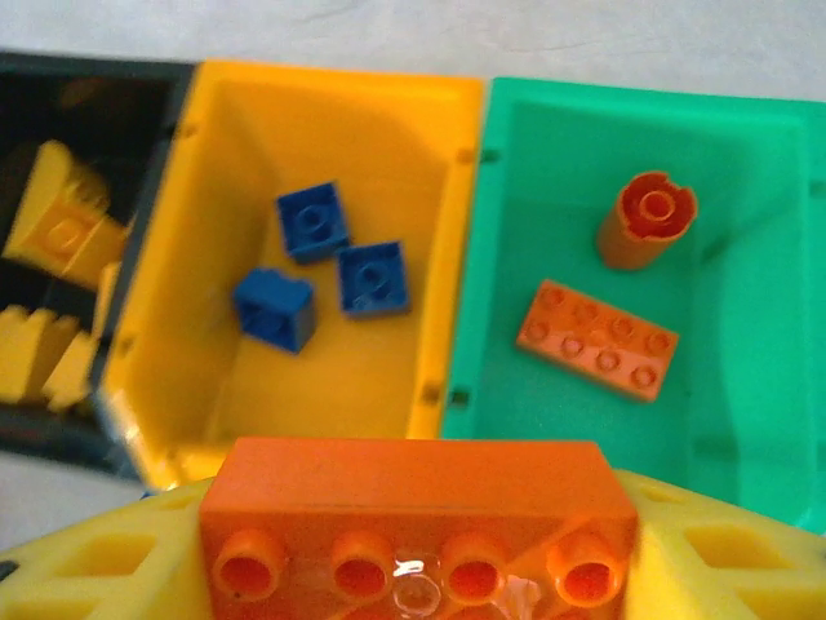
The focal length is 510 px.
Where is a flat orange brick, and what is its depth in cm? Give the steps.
Position in the image: (600, 339)
Edge pixels: (528, 311), (666, 370)
Size in the image = √((666 − 528)² + (370 − 311)²) = 150 px
Real size ≈ 6.4 cm
Distance = focal length × real size ÷ size in the image = 510 × 6.4 ÷ 150 = 21.8 cm
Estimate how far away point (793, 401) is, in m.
0.16
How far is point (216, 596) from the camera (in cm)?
7.3
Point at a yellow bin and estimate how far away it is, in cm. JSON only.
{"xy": [323, 91], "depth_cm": 20.5}
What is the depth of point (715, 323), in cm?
21.5
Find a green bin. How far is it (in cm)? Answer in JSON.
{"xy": [749, 388], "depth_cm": 18.6}
